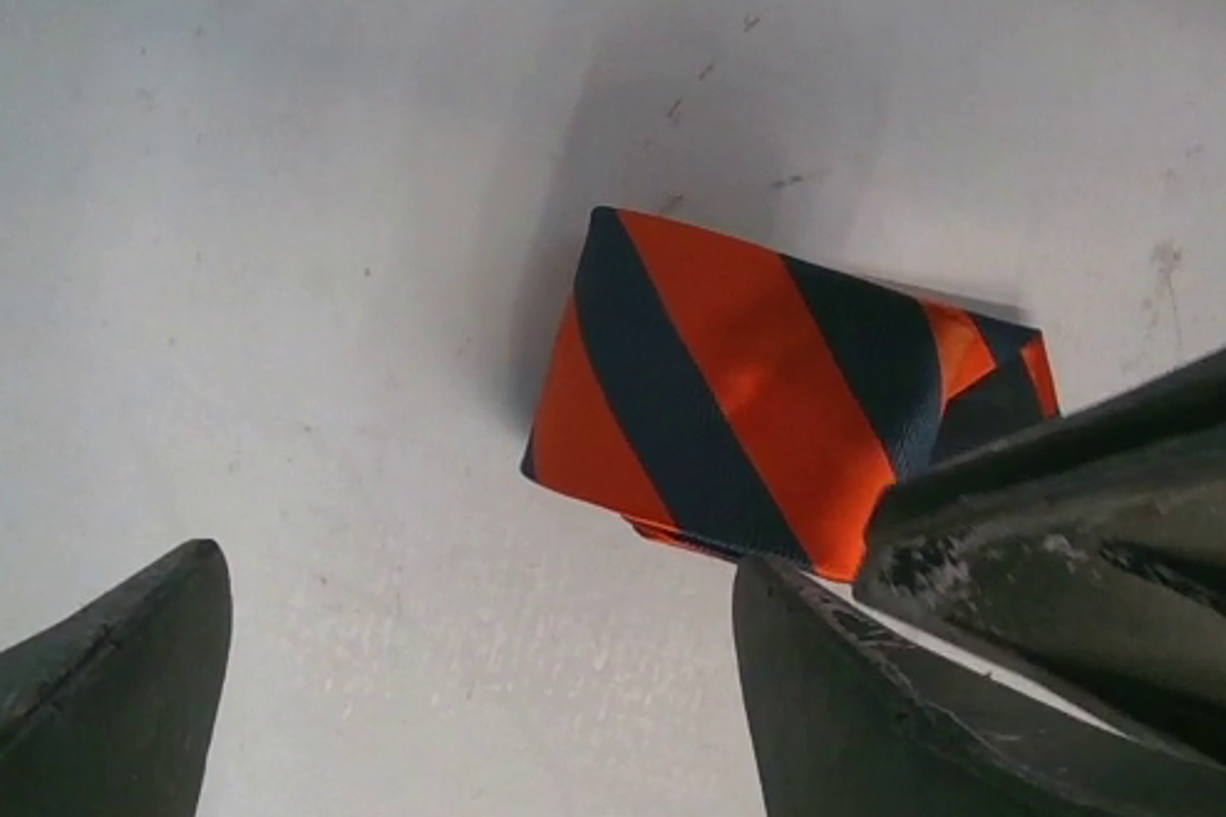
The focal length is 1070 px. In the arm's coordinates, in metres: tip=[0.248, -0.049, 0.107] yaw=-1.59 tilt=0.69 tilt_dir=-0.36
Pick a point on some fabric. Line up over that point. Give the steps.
Fabric: pixel (770, 383)
Going straight down, the gripper lands at: (358, 422)
Error right in the picture: about 0.072 m
Error up in the picture: about 0.015 m
Picture right, in the arm's axes = (cos(yaw), sin(yaw)) = (cos(-1.59), sin(-1.59)) = (-0.019, -1.000)
Picture up, in the arm's axes = (-sin(yaw), cos(yaw)) = (1.000, -0.019)
Move = error right * picture right + error up * picture up = 0.072 * (-0.019, -1.000) + 0.015 * (1.000, -0.019) = (0.014, -0.072) m
Goal = tip + move = (0.248, -0.049) + (0.014, -0.072) = (0.262, -0.121) m
Distance to move = sqrt(0.014^2 + (-0.072)^2) = 0.073 m
Lined up to begin with (within 0.02 m)? 0.073 >= 0.02, so no
